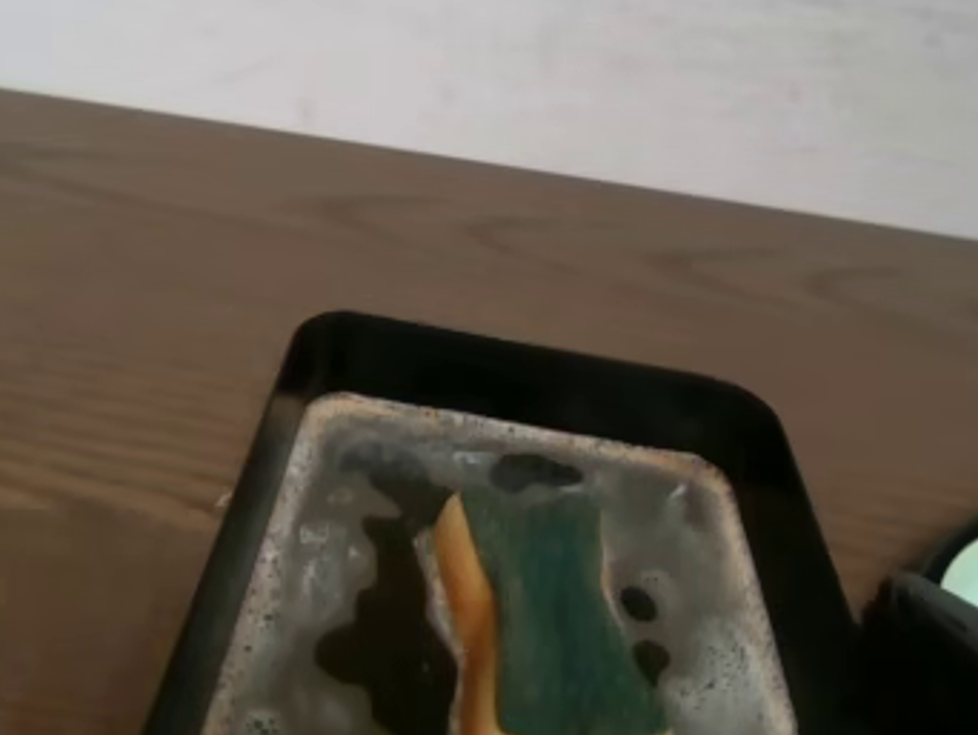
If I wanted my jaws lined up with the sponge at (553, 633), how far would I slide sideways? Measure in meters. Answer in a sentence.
The lateral move that lines the hand up with the sponge at (553, 633) is 0.04 meters to the right.
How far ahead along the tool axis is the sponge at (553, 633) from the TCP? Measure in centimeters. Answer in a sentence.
The approach-axis offset between the TCP and the sponge at (553, 633) is 12 centimeters.
